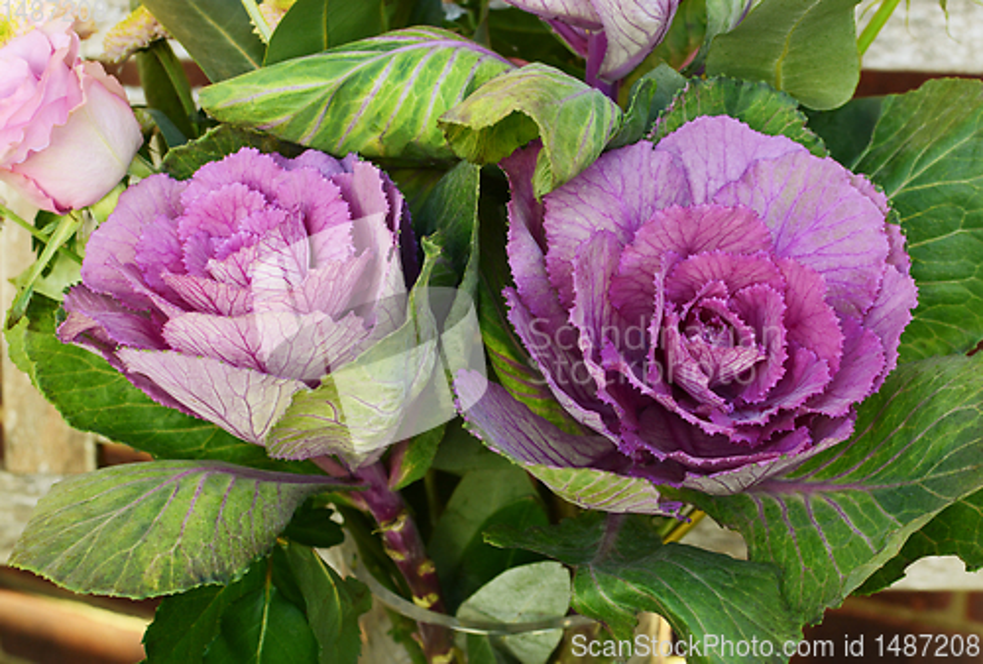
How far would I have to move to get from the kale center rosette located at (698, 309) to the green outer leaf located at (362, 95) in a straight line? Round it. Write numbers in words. Eleven centimetres
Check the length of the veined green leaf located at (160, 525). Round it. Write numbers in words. Nine centimetres
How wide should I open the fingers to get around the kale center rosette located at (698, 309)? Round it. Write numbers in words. Thirteen centimetres
